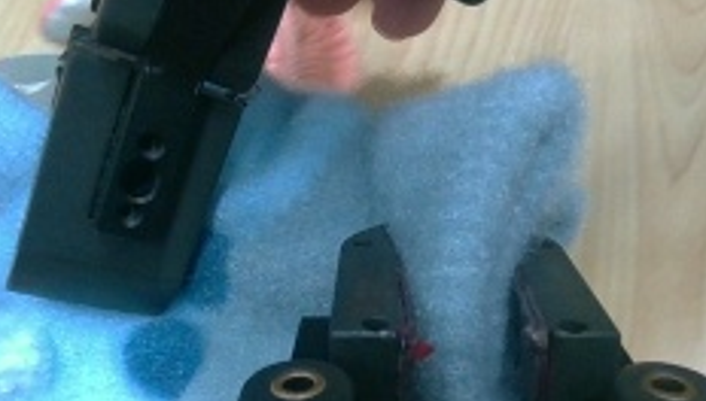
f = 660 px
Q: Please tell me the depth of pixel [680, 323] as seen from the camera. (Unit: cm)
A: Around 19.3 cm.
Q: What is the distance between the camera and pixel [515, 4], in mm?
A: I'd estimate 283 mm.
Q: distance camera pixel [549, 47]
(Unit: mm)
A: Close to 265 mm.
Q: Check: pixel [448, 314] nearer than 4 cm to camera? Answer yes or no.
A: No.
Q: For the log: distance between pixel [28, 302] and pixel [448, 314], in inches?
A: 2.9 in or so.
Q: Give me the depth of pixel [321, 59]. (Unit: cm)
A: It's roughly 26.7 cm from the lens.
